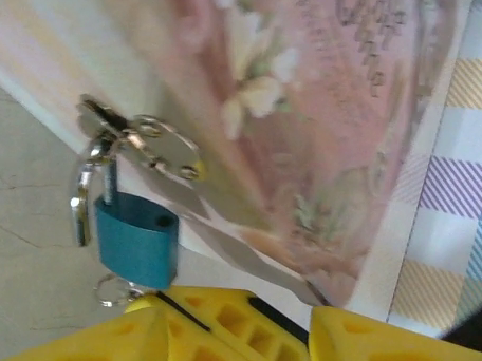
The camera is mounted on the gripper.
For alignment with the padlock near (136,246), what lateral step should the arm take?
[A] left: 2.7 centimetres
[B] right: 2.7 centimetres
[A]
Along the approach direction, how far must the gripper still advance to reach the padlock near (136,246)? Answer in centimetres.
2.3 centimetres.
